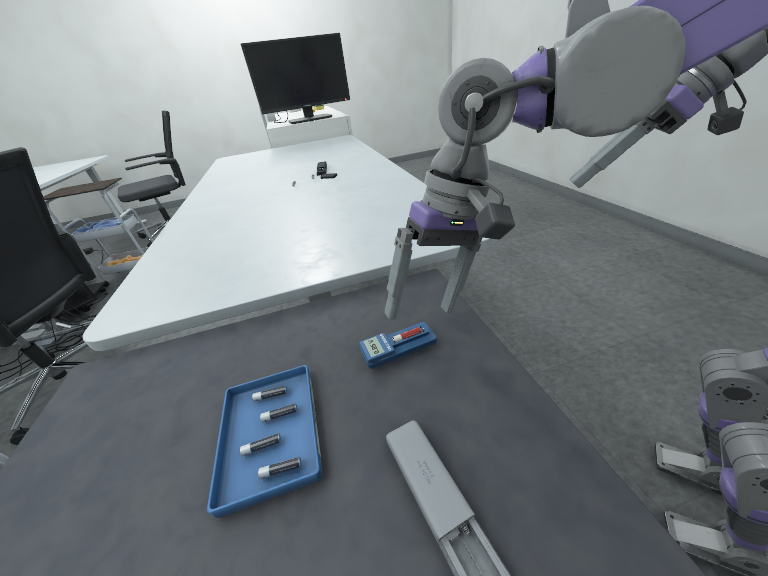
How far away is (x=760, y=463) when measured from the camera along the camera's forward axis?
0.53 metres

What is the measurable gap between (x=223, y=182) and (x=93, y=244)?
2.74 metres

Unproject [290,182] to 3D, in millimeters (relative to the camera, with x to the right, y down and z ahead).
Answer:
(-355, -401, 1151)

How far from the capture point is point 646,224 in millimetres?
2000

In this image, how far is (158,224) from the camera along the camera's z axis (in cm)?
287.9

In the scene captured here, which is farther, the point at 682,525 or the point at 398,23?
the point at 398,23

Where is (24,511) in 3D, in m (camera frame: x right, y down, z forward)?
(-0.387, 0.241, 0.326)

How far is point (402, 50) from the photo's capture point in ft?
11.34

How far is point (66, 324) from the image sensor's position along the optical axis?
5.837 ft

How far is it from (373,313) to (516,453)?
0.29 m

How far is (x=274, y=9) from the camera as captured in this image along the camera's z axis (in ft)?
9.76

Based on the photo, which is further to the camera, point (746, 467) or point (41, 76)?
point (41, 76)

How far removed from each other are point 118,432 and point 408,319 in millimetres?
421

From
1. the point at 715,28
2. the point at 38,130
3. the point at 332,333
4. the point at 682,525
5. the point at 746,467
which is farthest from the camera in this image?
the point at 38,130

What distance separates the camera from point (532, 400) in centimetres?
36.1

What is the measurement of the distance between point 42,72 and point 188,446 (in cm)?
431.8

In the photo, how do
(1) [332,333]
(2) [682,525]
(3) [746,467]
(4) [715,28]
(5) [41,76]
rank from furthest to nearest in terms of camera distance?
1. (5) [41,76]
2. (2) [682,525]
3. (3) [746,467]
4. (1) [332,333]
5. (4) [715,28]

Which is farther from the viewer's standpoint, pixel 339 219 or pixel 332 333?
pixel 339 219

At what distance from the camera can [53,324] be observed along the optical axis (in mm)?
1738

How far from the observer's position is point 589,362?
1.23m

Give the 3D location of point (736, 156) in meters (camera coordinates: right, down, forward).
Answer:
(1.766, -0.659, 1.517)

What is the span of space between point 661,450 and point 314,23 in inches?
165.09

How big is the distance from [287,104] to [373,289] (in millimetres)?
1727
